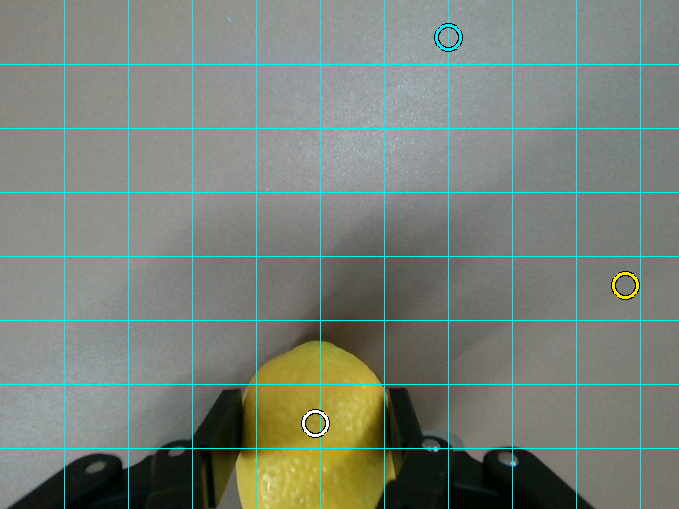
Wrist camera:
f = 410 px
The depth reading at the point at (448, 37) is 174 mm.
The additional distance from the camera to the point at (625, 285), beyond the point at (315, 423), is 49 mm.
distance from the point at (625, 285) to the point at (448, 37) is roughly 138 mm
